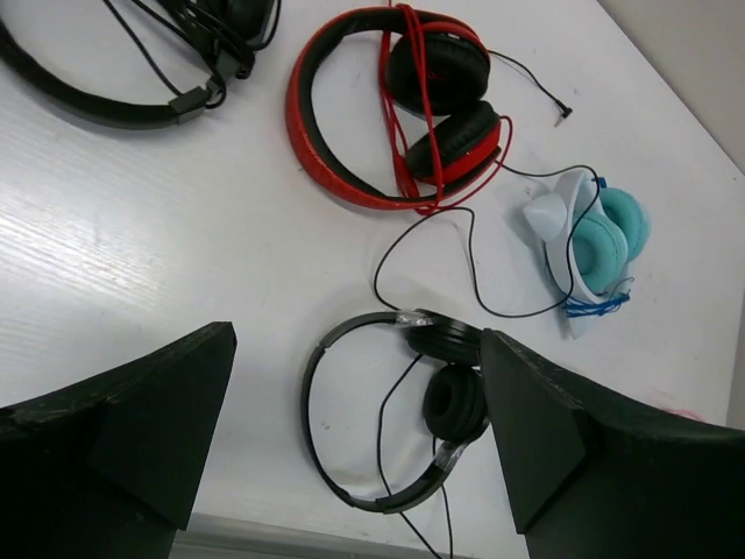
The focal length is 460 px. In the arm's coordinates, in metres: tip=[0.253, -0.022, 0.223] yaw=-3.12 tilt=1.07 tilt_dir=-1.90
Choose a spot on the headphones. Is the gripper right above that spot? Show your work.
Headphones: at (454, 408)
Going straight down, the gripper lands at: (206, 327)
Offset right in the image: about 0.192 m
Offset up in the image: about -0.066 m
Image right, in the arm's axes = (cos(yaw), sin(yaw)) = (cos(-3.12), sin(-3.12)) = (-1.000, -0.022)
Image up, in the arm's axes = (-sin(yaw), cos(yaw)) = (0.022, -1.000)
Move = offset right * image right + offset up * image up = 0.192 * (-1.000, -0.022) + (-0.066) * (0.022, -1.000) = (-0.193, 0.062) m
Target = tip + move = (0.253, -0.022) + (-0.193, 0.062) = (0.060, 0.040) m
Distance to move = sqrt((-0.193)^2 + 0.062^2) = 0.203 m
Lined up (within 0.02 m)? 0.203 >= 0.02, so no
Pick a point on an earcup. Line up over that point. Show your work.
Earcup: at (598, 241)
Going straight down, the gripper lands at: (206, 327)
Offset right in the image: about 0.365 m
Offset up in the image: about 0.090 m
Image right, in the arm's axes = (cos(yaw), sin(yaw)) = (cos(-3.12), sin(-3.12)) = (-1.000, -0.022)
Image up, in the arm's axes = (-sin(yaw), cos(yaw)) = (0.022, -1.000)
Move = offset right * image right + offset up * image up = 0.365 * (-1.000, -0.022) + 0.090 * (0.022, -1.000) = (-0.363, -0.098) m
Target = tip + move = (0.253, -0.022) + (-0.363, -0.098) = (-0.110, -0.120) m
Distance to move = sqrt((-0.363)^2 + (-0.098)^2) = 0.376 m
Lined up before moving (within 0.02 m)? 0.376 >= 0.02, so no
